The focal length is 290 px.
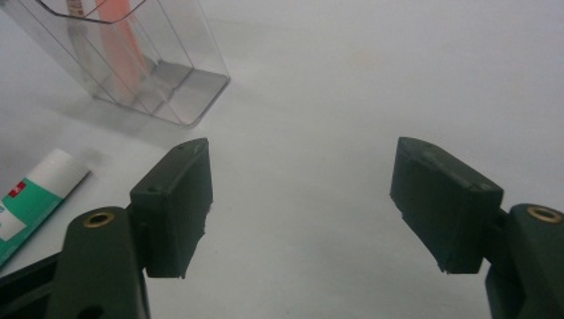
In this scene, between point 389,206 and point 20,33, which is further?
point 20,33

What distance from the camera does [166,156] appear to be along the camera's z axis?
0.088 m

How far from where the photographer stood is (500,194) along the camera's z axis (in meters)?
0.069

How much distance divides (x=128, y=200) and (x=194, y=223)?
0.131 metres

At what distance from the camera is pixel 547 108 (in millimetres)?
171

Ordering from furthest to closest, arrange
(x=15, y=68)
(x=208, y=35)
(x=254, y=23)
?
(x=15, y=68), (x=254, y=23), (x=208, y=35)

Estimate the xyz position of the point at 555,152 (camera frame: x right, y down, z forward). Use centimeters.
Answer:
(14.8, -0.4, 15.6)

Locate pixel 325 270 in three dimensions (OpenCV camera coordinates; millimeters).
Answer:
(22, 55, 143)

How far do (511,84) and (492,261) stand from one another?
0.169 m

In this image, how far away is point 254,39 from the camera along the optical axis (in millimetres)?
266

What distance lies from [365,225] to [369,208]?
10 mm

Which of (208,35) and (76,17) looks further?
(208,35)

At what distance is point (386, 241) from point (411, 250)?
0.012 m

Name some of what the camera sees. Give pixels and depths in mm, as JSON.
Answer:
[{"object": "glue stick", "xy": [33, 193], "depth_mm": 181}]

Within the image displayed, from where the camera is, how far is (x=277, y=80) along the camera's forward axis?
0.229 metres

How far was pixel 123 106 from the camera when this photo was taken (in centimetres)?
24.3

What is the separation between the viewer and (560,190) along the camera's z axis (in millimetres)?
144

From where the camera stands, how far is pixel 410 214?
9.1 centimetres
